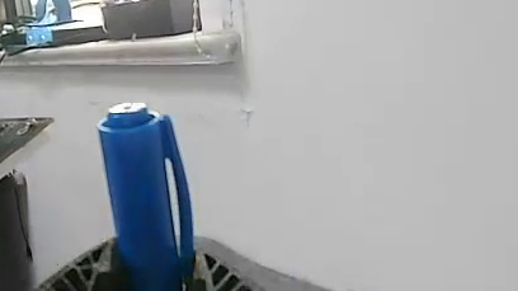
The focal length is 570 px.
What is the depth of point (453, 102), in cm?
47.5
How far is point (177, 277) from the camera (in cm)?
12.0
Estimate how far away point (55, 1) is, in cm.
111.6
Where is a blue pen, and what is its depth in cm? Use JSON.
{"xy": [145, 257], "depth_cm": 11.6}
